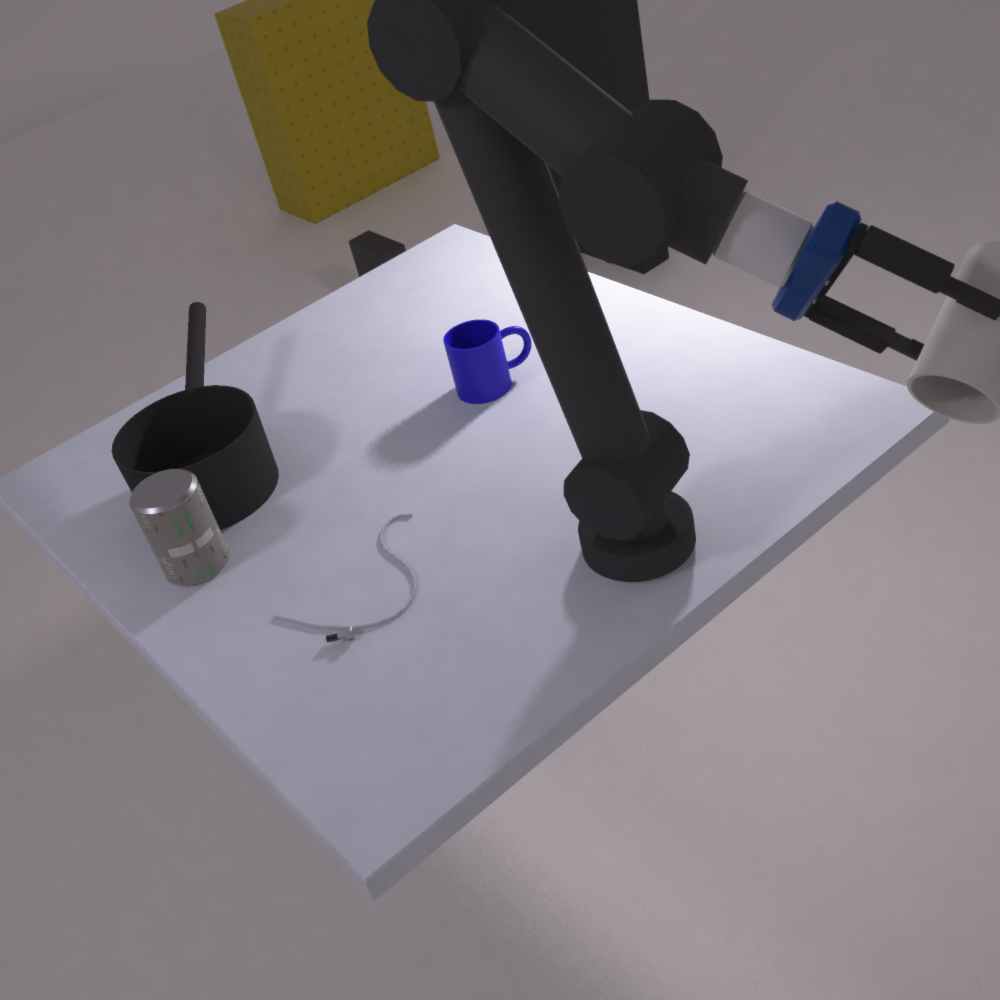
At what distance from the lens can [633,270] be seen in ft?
11.078

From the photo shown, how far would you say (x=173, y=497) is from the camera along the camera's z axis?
1.248 meters

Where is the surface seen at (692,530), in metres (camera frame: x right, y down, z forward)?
(0.188, 0.030, 1.177)

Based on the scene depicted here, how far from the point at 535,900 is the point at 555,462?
2.822ft

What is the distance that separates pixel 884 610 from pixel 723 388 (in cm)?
99.0

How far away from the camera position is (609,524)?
1.143 m

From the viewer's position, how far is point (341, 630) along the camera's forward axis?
120.3cm

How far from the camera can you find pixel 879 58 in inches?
165.58

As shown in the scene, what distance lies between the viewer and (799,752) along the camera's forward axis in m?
2.007

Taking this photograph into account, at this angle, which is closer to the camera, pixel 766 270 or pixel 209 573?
pixel 766 270

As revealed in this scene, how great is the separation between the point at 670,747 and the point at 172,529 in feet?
3.622

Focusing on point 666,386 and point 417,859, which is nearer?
point 417,859

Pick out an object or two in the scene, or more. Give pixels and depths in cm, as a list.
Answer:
- pot (200,436): 148.4 cm
- can (179,527): 125.5 cm

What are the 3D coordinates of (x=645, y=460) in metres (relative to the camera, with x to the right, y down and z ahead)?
(0.135, -0.037, 1.117)

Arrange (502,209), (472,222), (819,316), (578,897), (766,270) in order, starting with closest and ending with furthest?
(766,270) < (819,316) < (502,209) < (578,897) < (472,222)

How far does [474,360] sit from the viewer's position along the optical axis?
4.698 ft

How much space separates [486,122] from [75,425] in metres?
2.650

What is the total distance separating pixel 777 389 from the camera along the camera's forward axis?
1.373 meters
